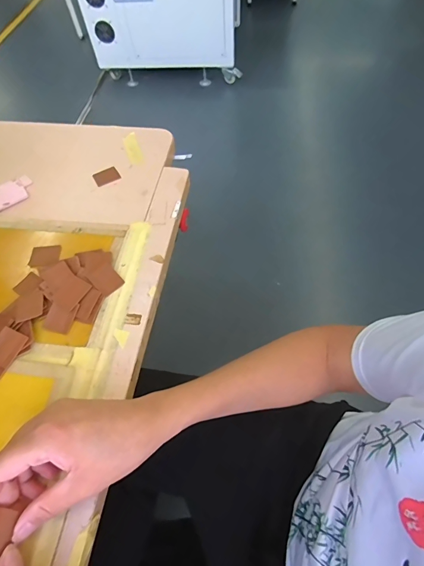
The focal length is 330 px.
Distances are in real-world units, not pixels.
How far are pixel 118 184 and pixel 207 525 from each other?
50.5cm

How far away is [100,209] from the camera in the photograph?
0.501 meters

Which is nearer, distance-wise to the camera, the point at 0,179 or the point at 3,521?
the point at 3,521

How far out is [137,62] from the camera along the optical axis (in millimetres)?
2075

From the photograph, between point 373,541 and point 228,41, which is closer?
point 373,541

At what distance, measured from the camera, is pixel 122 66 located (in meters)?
2.114

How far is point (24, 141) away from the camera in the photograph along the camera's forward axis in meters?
0.592

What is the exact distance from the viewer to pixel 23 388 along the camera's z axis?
358 mm

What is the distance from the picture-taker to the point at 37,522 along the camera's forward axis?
0.275 m

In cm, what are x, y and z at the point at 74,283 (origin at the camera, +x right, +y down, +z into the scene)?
(-17.1, 0.1, 41.6)

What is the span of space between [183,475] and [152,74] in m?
2.347

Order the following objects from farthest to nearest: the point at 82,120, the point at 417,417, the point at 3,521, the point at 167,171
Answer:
the point at 82,120 > the point at 167,171 > the point at 3,521 > the point at 417,417

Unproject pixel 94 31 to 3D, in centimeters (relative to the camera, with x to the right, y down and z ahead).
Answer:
(-68.3, -146.4, 193.9)

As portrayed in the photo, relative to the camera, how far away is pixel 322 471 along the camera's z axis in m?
0.399

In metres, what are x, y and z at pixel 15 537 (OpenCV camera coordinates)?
(-0.158, 0.204, 0.270)

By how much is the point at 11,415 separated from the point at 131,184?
0.355 m

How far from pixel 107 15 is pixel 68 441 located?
2331 mm

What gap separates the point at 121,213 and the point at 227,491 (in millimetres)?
414

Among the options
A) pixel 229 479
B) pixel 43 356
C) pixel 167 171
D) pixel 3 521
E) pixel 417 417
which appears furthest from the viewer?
pixel 167 171

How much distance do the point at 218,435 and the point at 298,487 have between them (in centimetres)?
12.3

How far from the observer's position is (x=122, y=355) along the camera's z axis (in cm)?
37.9

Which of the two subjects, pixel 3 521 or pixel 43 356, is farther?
pixel 43 356

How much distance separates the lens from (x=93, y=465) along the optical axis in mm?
278
